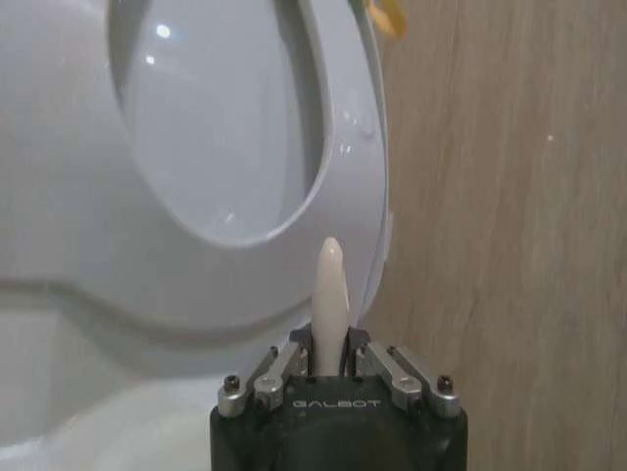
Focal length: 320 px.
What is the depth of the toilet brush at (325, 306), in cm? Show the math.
Actual size ≈ 2.2 cm
Endpoints: (313, 306), (350, 306)
Size in the image = 350 − 313 = 37 px
Distance from the camera = focal length × actual size / size in the image = 320 × 2.2 / 37 = 19.0 cm
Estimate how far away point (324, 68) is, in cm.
35.3
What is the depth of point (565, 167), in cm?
49.3
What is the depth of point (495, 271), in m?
0.56
